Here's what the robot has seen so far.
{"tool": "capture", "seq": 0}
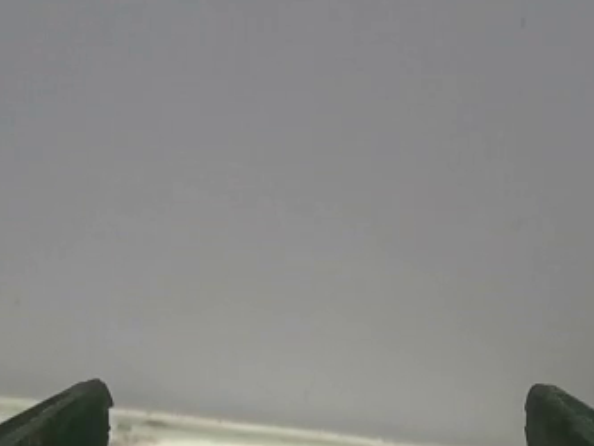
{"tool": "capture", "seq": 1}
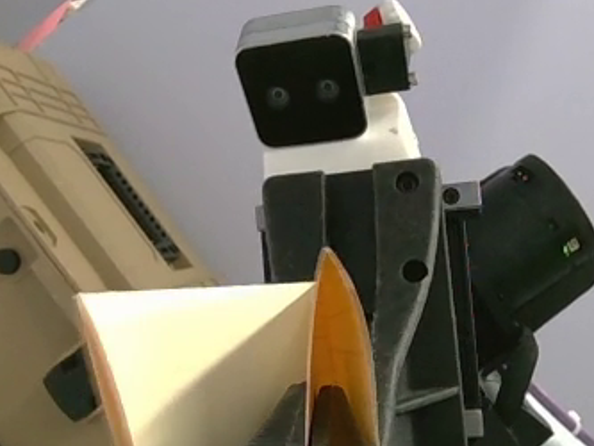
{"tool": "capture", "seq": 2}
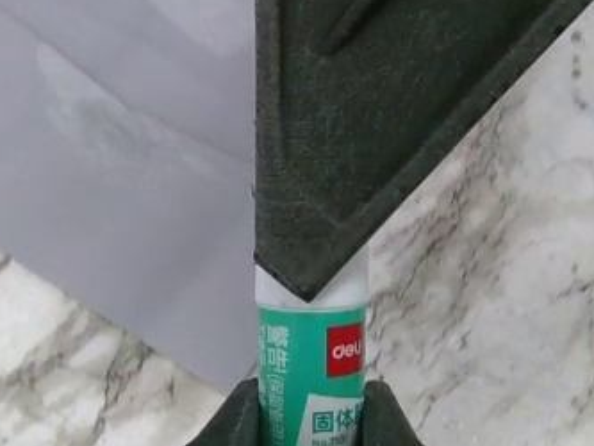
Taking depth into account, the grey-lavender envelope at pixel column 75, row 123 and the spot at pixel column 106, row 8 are 61 mm apart.
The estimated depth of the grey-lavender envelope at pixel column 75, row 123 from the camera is 324 mm.
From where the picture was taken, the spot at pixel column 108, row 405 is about 284 mm away.
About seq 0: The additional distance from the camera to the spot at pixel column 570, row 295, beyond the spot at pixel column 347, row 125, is 130 mm.
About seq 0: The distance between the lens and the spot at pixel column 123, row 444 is 719 mm.
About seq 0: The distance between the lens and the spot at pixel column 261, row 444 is 768 mm.
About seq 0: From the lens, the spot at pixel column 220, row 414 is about 783 mm away.
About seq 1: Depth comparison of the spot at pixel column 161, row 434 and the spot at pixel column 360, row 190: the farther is the spot at pixel column 360, row 190.
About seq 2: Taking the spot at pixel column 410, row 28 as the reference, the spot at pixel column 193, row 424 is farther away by 175 mm.
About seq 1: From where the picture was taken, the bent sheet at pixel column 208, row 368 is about 144 mm away.
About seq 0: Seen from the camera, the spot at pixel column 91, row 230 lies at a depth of 635 mm.
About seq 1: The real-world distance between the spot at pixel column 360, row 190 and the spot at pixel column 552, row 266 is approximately 113 mm.
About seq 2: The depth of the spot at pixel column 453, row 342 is 295 mm.
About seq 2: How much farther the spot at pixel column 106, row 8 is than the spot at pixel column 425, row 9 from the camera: 240 mm.
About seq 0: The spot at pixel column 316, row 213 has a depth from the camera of 640 mm.
